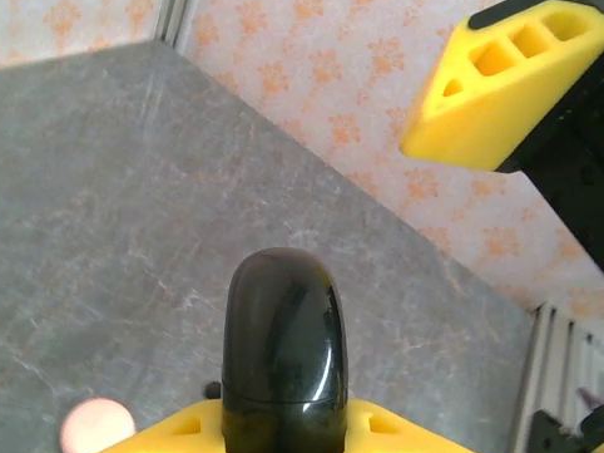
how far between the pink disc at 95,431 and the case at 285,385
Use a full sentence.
Going straight from the pink disc at 95,431 to the case at 285,385 covers 12 inches.
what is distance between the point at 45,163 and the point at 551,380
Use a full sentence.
The straight-line distance between the point at 45,163 and the point at 551,380 is 25 inches.
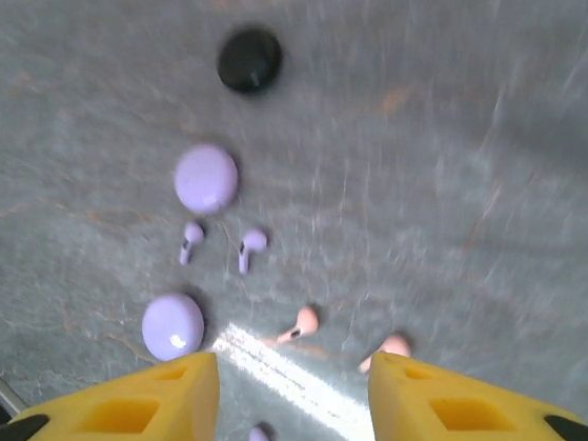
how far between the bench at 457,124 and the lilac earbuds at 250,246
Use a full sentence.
Going straight from the bench at 457,124 to the lilac earbuds at 250,246 covers 6 inches.
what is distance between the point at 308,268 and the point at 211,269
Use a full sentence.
The straight-line distance between the point at 308,268 and the point at 211,269 is 3 inches.
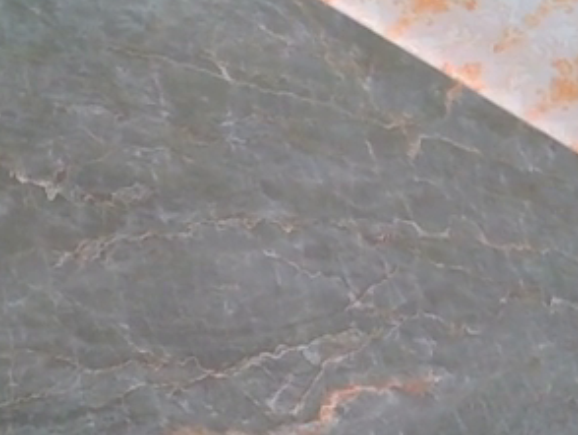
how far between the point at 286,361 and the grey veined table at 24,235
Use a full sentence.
Going straight from the point at 286,361 to the grey veined table at 24,235 covers 5 inches.
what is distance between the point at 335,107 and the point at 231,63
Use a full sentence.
The straight-line distance between the point at 335,107 and the point at 231,63 is 3 inches.
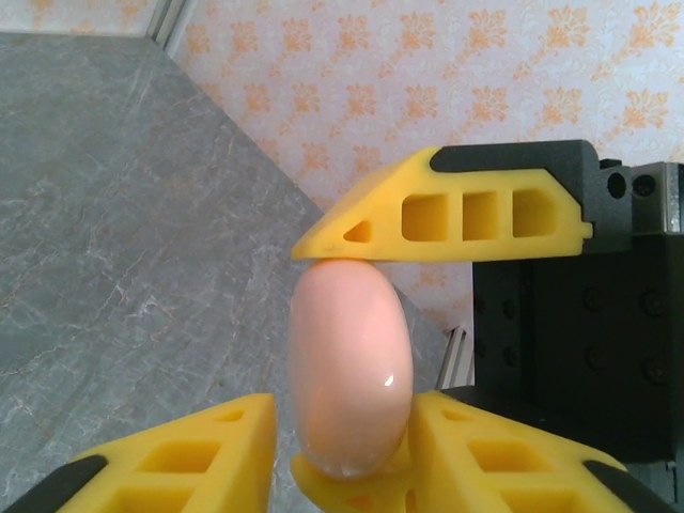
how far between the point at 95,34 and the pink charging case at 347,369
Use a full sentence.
Going straight from the point at 95,34 to the pink charging case at 347,369 covers 28 inches.
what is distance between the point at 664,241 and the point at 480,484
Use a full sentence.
The straight-line distance between the point at 664,241 and the point at 480,484 is 3 inches.
